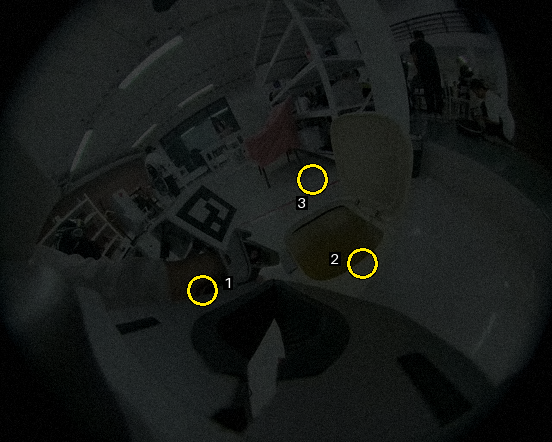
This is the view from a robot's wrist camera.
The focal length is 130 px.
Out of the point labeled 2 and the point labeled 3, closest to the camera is the point labeled 2.
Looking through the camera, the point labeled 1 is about 12 centimeters away.
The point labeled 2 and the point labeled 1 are 27 centimeters apart.
